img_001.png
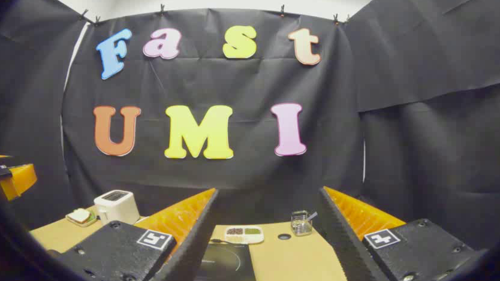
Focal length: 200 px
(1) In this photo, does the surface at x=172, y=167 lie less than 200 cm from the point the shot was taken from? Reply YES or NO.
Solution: YES
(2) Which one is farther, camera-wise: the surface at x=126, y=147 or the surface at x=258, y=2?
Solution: surface at x=258, y=2
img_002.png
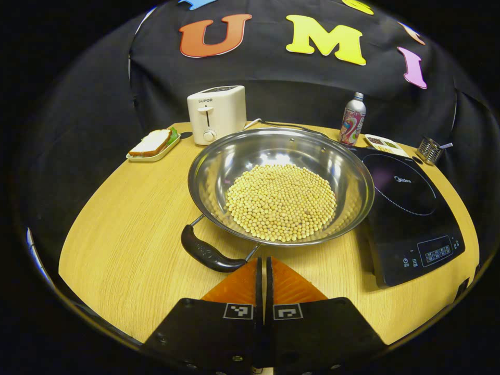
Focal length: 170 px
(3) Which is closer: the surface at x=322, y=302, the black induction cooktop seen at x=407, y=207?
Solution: surface at x=322, y=302
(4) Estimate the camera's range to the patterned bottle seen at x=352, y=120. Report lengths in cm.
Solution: 35.5
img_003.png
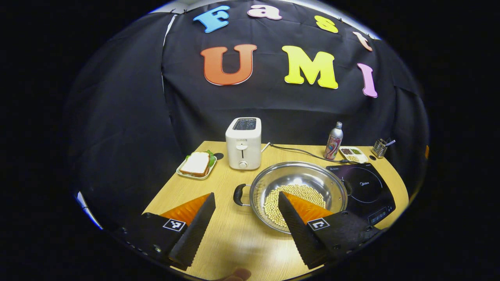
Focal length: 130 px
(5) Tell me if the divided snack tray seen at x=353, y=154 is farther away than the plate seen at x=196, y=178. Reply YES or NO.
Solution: YES
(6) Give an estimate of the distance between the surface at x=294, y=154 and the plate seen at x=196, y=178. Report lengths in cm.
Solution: 41.1
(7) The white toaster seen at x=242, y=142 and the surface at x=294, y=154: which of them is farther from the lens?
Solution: surface at x=294, y=154
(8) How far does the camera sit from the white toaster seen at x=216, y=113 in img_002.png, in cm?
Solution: 34.8
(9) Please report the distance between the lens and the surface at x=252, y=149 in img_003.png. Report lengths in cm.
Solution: 40.4
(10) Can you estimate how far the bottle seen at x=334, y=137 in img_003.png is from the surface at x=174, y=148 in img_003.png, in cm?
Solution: 84.9
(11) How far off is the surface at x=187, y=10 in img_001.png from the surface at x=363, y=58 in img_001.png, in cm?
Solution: 122.8
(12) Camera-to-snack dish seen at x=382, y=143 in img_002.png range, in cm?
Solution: 40.1
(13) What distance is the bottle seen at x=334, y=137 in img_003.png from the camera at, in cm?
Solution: 42.5
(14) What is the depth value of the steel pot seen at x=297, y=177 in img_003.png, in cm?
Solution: 36.1
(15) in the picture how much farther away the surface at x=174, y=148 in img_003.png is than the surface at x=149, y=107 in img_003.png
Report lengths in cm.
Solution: 18.7
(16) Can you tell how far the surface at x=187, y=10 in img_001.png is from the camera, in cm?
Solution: 98.4
